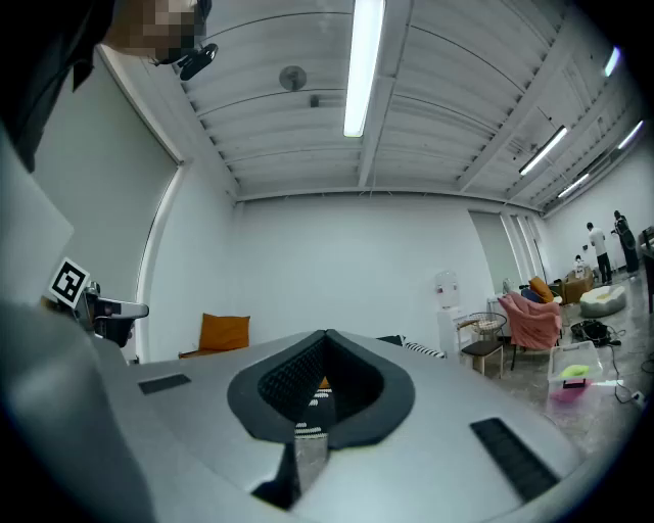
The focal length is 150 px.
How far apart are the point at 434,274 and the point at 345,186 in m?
1.720

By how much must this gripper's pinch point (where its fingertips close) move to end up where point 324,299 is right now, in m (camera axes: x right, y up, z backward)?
(-0.039, -0.428, -1.654)

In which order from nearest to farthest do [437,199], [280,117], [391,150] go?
[280,117] < [391,150] < [437,199]

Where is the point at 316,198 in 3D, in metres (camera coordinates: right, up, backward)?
(-0.182, 0.900, -2.230)

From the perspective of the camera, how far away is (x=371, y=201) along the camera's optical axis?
2220mm

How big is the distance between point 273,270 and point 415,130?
2426mm

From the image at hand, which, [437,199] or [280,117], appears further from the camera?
[437,199]

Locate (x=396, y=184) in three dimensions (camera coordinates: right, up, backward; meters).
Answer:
(1.032, 1.117, -2.087)

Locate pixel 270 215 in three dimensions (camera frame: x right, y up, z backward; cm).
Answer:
(-84.9, 63.7, -213.8)

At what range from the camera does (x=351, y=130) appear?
1133mm

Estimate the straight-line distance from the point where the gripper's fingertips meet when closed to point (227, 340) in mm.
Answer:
1685

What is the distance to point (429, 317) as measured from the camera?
167.4 centimetres

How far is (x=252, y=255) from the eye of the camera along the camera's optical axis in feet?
6.340

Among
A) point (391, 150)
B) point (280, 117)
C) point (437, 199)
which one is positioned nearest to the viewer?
point (280, 117)

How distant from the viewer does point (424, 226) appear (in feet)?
6.858

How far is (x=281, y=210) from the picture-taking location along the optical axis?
7.086 ft

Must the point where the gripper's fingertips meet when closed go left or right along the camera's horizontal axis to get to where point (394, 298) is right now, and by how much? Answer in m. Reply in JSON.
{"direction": "right", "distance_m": 0.813}

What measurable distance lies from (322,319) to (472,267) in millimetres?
2373

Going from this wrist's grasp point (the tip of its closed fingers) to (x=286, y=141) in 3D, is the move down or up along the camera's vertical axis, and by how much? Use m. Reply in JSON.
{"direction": "up", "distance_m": 1.396}

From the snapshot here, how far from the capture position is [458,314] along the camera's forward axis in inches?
55.50

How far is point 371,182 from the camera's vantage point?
2.070m

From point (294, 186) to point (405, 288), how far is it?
2013mm

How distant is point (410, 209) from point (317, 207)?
1433 millimetres

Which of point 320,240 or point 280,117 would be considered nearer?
point 280,117

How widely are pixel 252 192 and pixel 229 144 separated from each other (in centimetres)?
75.1

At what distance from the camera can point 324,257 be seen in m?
1.927

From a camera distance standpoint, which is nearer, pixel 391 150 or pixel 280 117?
pixel 280 117
